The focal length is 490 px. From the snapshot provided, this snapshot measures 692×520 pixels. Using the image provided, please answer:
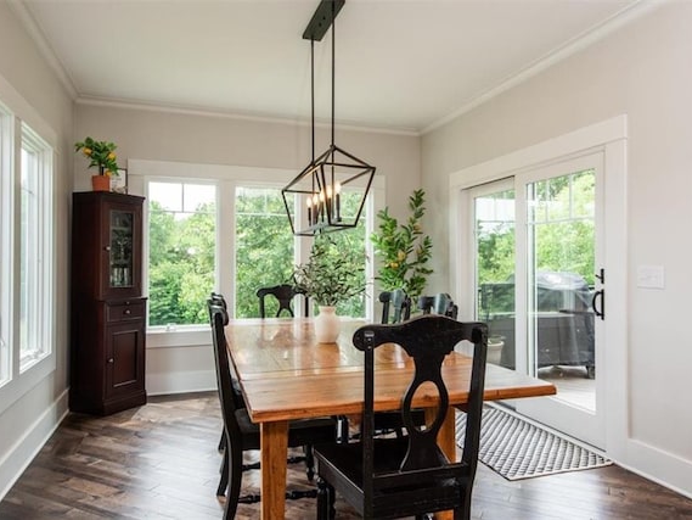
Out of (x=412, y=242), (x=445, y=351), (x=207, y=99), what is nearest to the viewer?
(x=445, y=351)

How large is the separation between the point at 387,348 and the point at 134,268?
2.67m

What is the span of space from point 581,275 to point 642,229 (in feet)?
1.92

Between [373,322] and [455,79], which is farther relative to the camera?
[373,322]

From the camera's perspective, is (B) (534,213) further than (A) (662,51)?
Yes

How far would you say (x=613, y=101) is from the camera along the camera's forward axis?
2997 millimetres

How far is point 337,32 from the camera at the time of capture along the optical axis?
10.4 ft

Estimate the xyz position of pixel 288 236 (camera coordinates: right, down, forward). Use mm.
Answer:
(-585, -238, 5078)

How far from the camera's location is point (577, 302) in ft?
11.1

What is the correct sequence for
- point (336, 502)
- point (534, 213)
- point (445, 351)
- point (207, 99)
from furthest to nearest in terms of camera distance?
point (207, 99)
point (534, 213)
point (336, 502)
point (445, 351)

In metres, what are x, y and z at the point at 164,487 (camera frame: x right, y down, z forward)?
(-0.97, 1.22, 2.66)

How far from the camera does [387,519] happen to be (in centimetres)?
163

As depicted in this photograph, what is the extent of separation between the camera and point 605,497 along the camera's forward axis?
2.52 metres

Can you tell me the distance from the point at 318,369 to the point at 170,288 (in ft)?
10.1

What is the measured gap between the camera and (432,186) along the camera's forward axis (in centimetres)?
525

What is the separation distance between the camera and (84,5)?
113 inches

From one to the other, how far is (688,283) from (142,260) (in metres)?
4.18

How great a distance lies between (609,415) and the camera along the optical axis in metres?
3.02

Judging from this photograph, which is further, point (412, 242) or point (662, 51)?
point (412, 242)

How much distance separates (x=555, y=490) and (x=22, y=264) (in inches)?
140

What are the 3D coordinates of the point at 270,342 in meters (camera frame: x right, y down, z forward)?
(-0.43, 0.47, 2.82)

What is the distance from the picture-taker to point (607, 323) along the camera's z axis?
306 centimetres

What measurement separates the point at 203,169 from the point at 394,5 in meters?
2.59
